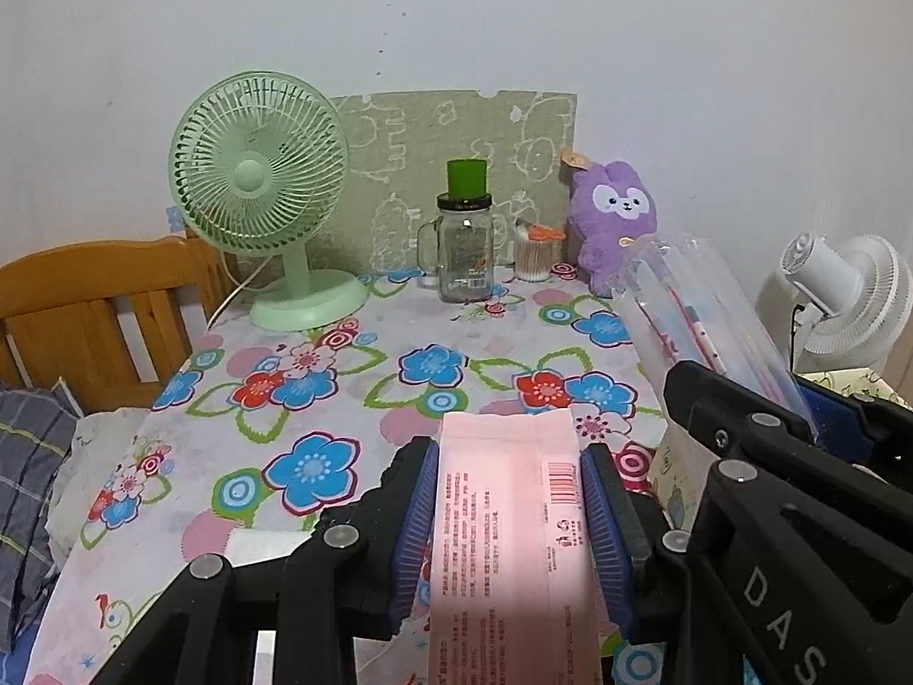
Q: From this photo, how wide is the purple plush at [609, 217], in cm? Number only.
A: 13.6
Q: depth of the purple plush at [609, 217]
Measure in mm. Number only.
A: 632
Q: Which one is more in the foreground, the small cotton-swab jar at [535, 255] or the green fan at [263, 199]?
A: green fan
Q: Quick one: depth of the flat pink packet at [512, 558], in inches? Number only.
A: 3.9
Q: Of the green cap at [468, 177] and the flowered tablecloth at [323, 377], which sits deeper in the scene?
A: green cap
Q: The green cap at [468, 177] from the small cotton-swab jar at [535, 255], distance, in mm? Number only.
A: 169
